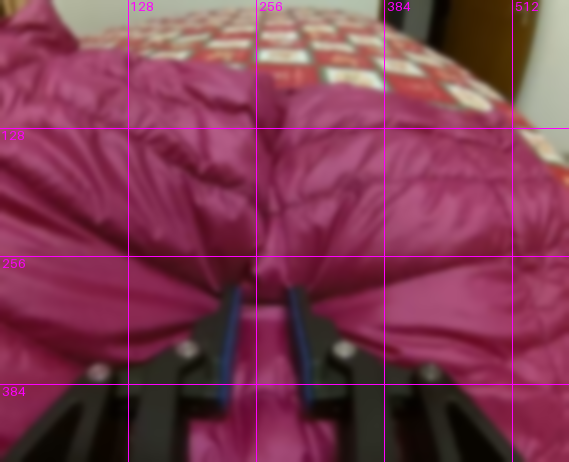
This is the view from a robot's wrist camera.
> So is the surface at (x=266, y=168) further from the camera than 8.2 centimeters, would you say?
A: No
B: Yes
B: Yes
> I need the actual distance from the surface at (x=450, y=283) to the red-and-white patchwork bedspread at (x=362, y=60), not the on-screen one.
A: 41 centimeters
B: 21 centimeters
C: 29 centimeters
A: 41 centimeters
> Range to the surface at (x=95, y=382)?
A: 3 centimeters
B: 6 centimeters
B: 6 centimeters
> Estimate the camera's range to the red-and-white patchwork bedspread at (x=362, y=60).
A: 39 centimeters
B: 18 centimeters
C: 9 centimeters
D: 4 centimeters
A: 39 centimeters
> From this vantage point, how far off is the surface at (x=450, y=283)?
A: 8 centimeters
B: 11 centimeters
B: 11 centimeters
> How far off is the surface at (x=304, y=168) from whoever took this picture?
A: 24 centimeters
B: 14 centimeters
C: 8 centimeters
B: 14 centimeters
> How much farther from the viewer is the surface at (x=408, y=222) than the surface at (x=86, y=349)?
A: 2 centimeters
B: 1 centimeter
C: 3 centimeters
C: 3 centimeters
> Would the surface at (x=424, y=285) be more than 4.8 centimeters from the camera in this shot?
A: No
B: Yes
B: Yes
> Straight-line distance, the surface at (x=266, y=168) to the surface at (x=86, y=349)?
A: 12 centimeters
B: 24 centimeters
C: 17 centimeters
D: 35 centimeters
A: 12 centimeters
